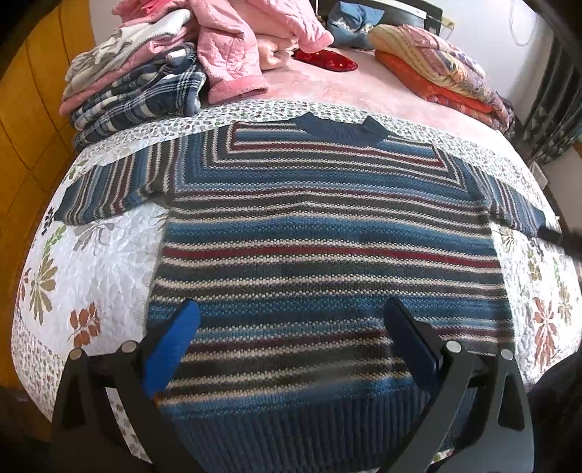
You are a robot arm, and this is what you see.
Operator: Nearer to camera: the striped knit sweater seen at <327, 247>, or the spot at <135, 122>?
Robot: The striped knit sweater seen at <327, 247> sits closer.
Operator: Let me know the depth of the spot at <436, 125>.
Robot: 477 millimetres from the camera.
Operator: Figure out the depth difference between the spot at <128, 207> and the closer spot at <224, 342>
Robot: Something like 78 millimetres.
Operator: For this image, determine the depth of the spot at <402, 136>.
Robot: Its depth is about 425 millimetres.
